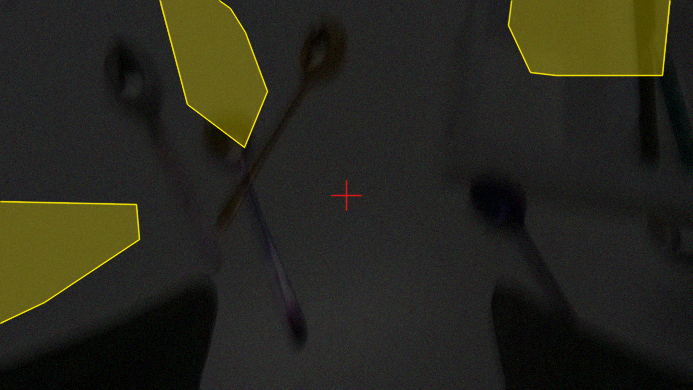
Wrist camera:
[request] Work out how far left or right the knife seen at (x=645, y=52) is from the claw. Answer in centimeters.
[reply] About 24 centimeters to the right, I think.
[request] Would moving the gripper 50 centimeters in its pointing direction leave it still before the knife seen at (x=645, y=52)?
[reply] Nope.
